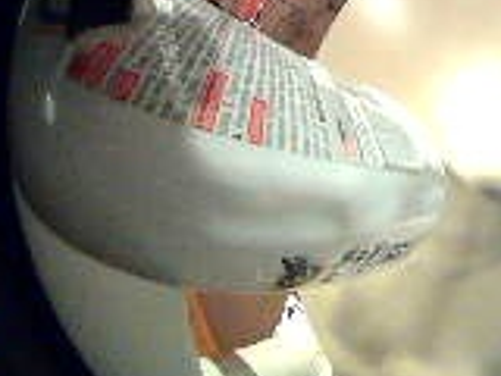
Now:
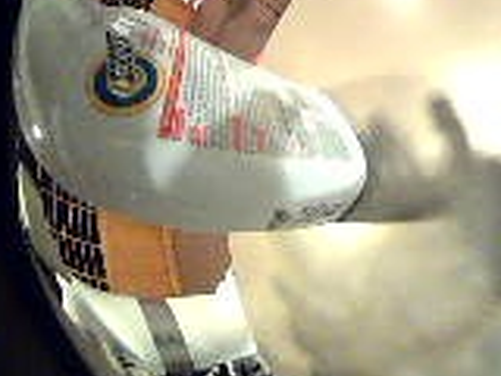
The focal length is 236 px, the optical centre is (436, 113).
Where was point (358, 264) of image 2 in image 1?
[414, 289]
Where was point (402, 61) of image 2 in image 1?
[426, 120]
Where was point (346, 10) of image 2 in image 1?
[364, 71]
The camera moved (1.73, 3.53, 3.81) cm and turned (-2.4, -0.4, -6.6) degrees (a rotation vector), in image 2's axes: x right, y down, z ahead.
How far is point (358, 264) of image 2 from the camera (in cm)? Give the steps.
In image 1: (414, 289)
Lens distortion: too large to triangulate
Estimated depth ≈ 13.1 cm
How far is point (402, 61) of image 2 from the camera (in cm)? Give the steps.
In image 1: (426, 120)
Lens distortion: small
Corrected for the turn = (426, 120) rotated by (2.4, 0.4, 6.6) degrees = (427, 109)
Disparity in y = 109 - 61 = 48 px
Pixels from centre = 109 - 113 = -4 px
Depth = (focal length * move down - pixels from centre * move ahead) / disparity = (236 * 3.53 - (-4) * 3.81) / 48 = (833.08 - (-15.24)) / 48 = 848.32 / 48 = 17.7 cm
